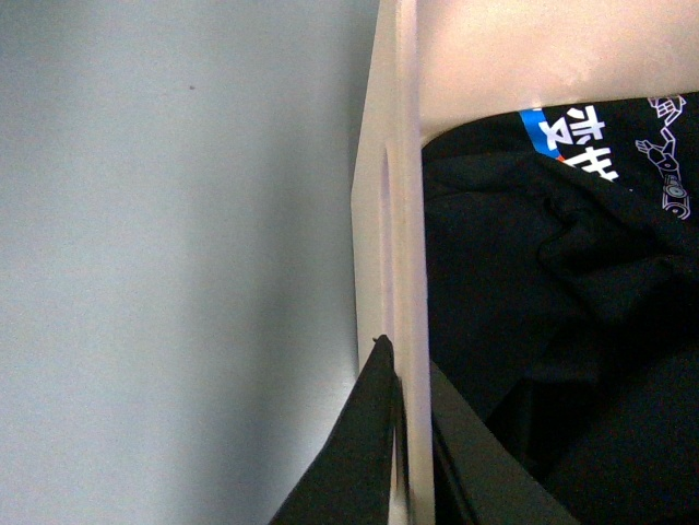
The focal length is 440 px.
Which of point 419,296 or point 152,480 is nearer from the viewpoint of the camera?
point 419,296

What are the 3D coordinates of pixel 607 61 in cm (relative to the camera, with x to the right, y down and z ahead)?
(13.1, -10.4, 21.8)

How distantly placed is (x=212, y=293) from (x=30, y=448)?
151mm

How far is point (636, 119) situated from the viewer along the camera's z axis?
0.808 ft

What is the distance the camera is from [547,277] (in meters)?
0.252

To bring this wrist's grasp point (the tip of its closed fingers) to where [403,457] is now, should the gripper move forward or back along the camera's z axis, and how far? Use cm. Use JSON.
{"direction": "back", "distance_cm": 2.4}

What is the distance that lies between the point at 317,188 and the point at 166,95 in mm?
123

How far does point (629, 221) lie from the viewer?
243 millimetres

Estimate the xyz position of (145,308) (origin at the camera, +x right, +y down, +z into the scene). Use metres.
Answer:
(-0.133, 0.026, 0.283)

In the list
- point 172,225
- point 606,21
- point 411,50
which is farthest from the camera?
point 172,225

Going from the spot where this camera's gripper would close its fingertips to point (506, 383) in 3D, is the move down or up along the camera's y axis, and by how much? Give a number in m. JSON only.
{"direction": "down", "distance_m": 0.042}

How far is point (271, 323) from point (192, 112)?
0.503 feet

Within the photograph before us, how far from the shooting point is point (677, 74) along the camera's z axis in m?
0.227

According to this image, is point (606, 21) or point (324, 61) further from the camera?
point (324, 61)

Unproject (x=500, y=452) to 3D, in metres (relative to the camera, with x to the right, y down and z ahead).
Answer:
(0.023, 0.028, 0.066)

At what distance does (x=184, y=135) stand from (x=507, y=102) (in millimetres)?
208

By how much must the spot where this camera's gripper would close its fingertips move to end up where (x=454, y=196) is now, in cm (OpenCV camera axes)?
(4.8, -5.8, 13.8)

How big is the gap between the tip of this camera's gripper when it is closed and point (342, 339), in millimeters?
182

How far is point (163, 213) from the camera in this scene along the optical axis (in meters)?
0.289

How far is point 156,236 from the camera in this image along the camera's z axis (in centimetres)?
28.8

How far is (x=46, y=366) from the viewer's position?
28.0cm

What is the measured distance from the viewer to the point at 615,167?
262mm

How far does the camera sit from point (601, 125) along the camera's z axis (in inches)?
9.99

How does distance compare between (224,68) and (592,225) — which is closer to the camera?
(592,225)

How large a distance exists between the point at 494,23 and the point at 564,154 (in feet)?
0.353

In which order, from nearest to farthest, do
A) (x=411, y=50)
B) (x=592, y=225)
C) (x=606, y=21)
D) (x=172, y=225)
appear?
(x=411, y=50) < (x=606, y=21) < (x=592, y=225) < (x=172, y=225)

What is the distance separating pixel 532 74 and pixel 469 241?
9.3 cm
